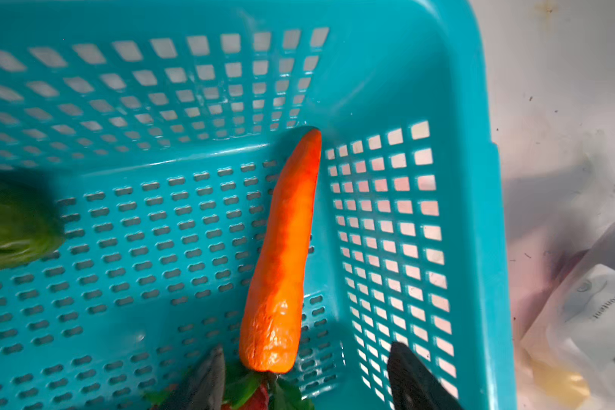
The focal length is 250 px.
Query: The gripper needs to line up with the orange carrot at (282, 258); what side-to-side move does that take (centimeters)?
Result: left by 1.2 cm
Query: Along the gripper's pointing direction, how far is the fingertip plane from the orange carrot at (282, 258) (centimeters)?
Result: 6.2 cm
